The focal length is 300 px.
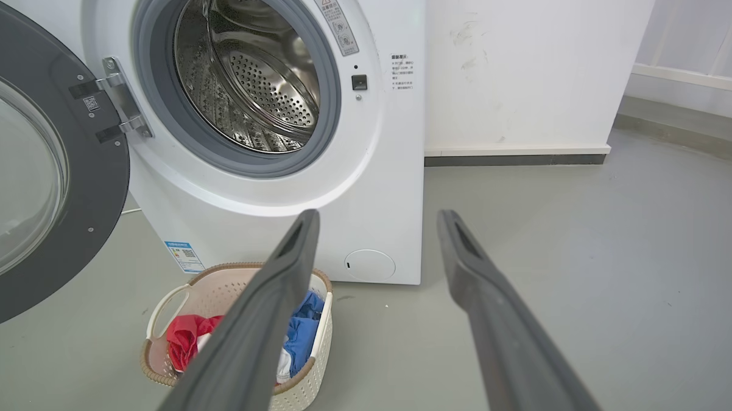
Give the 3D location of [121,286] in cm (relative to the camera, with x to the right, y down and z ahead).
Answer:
(-67.3, 22.2, 82.6)

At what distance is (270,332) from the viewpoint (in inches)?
2.89

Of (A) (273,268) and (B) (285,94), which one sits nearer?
(A) (273,268)

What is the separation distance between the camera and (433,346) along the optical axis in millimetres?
610

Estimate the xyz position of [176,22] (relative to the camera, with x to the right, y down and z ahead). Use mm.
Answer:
(-311, -301, 485)

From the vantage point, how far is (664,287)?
2.136 ft

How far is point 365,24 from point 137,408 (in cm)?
77.8

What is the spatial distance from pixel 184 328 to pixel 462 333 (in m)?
0.525

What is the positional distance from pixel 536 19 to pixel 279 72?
0.747m

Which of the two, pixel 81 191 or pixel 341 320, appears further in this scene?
pixel 341 320

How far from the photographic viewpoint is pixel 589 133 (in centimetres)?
101.5

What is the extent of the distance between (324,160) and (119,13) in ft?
1.238

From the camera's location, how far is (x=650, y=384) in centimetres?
50.7

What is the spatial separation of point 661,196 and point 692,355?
1.842ft

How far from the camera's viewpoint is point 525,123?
1.022 metres

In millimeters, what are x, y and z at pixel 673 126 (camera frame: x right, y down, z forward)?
(1229, -318, 1132)

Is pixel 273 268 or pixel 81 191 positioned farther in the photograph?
pixel 81 191

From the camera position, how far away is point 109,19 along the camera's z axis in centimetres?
44.7

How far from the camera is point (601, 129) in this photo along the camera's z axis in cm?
100.0

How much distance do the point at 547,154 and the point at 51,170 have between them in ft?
4.256

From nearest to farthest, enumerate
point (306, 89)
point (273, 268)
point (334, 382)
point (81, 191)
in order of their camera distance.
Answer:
point (273, 268), point (81, 191), point (334, 382), point (306, 89)

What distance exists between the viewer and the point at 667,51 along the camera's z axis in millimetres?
1166

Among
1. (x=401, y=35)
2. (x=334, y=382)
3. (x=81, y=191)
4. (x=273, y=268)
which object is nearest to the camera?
(x=273, y=268)
